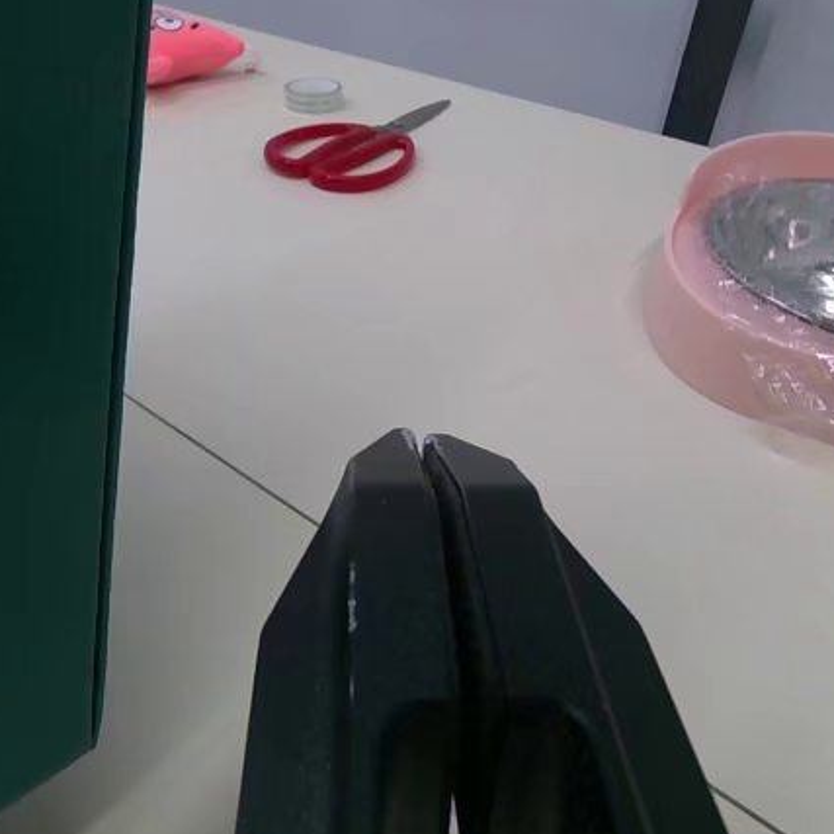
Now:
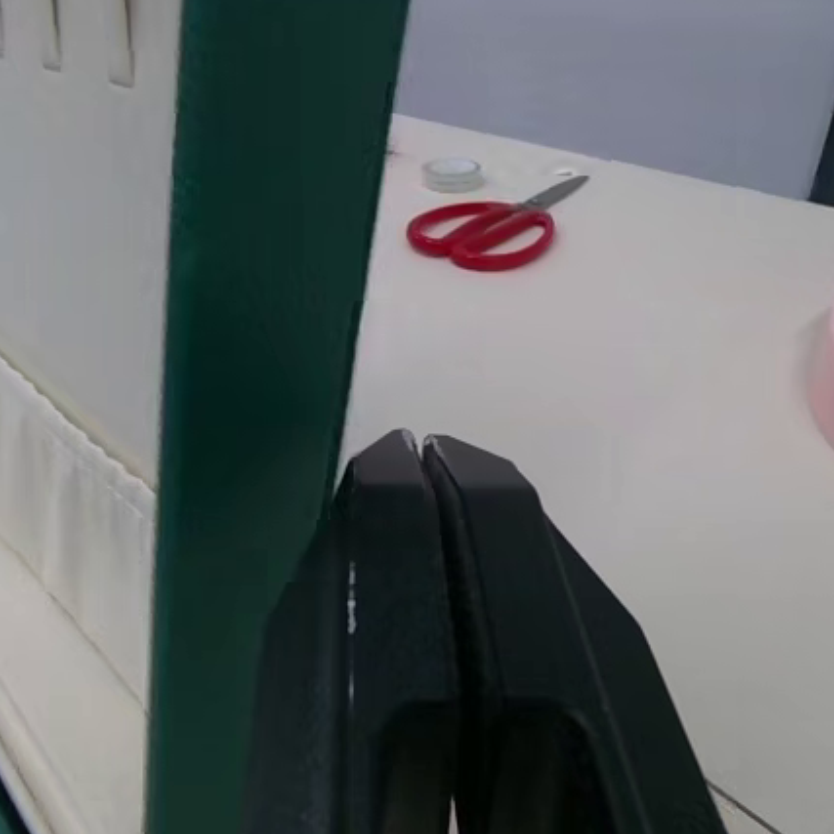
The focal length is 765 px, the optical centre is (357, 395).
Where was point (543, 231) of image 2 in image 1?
[403, 154]
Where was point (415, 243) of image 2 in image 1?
[273, 163]
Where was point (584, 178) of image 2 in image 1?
[446, 103]
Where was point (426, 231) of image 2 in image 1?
[285, 151]
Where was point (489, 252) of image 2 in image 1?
[348, 174]
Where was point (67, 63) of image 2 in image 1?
out of view
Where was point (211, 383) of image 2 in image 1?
moved
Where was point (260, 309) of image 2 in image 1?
moved
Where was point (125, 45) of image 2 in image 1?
out of view
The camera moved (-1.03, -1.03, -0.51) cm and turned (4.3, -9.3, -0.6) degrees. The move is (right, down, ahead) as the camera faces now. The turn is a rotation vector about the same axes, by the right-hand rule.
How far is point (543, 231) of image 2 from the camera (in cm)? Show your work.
In image 1: (403, 154)
Lens distortion: small
Corrected for the turn = (403, 154) rotated by (-4.3, 9.3, 0.6) degrees = (530, 212)
Disparity in y = 212 - 231 = -19 px
Pixels from centre = 212 - 395 = -183 px
Depth = (focal length * move down - pixels from centre * move ahead) / disparity = (765 * (-1.03) - (-183) * (-0.51)) / (-19) = (-787.95 - 93.33) / (-19) = -881.28 / (-19) = 46.4 cm
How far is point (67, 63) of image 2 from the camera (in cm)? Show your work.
In image 1: out of view, so can't triangulate
Depth ~ 12.9 cm
